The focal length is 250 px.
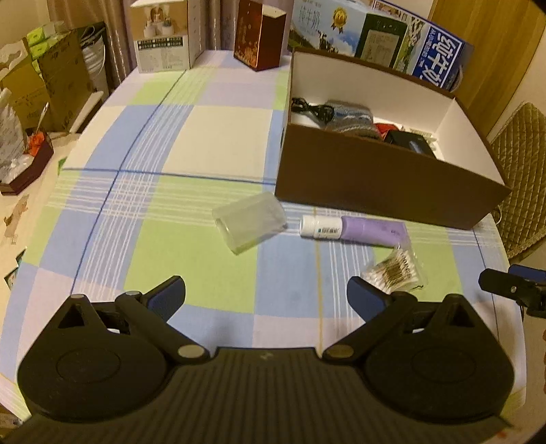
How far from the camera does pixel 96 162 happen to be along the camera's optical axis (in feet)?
1.107

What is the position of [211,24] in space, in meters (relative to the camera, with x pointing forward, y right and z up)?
(1.074, -0.301, 1.052)

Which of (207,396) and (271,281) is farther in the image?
(271,281)

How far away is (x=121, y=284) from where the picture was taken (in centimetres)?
24.5

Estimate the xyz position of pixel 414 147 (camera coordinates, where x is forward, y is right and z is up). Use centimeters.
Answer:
(35.1, 23.8, 11.3)

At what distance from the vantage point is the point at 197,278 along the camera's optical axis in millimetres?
262

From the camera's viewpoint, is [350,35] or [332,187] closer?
[332,187]

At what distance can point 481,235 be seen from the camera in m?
0.329

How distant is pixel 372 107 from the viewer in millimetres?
435

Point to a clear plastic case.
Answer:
(248, 222)

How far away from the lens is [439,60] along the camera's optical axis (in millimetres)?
399

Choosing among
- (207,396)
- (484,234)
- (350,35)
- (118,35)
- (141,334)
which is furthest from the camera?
(118,35)

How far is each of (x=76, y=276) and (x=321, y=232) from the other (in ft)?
0.993

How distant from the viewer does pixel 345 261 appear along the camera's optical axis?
290 millimetres

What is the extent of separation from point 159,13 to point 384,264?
0.601 metres

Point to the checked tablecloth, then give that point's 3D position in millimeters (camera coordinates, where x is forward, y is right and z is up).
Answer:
[212, 136], at (383, -87, 127)

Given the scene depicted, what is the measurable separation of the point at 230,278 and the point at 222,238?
0.164 ft

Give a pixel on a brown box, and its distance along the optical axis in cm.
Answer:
[375, 178], 26.9 cm

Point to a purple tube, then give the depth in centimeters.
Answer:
[355,230], 28.7 centimeters

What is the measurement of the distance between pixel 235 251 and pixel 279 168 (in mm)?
106

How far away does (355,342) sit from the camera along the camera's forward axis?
6.4cm
